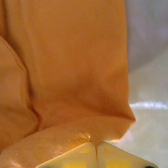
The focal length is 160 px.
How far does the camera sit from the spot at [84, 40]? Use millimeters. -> 141 mm.
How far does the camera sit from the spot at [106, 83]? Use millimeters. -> 139 mm.
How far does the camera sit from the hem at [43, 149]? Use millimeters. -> 118 mm.
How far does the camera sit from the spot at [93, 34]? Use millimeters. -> 137 mm.
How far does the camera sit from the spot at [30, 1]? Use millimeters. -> 152 mm.
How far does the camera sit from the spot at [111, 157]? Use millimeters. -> 71 mm.
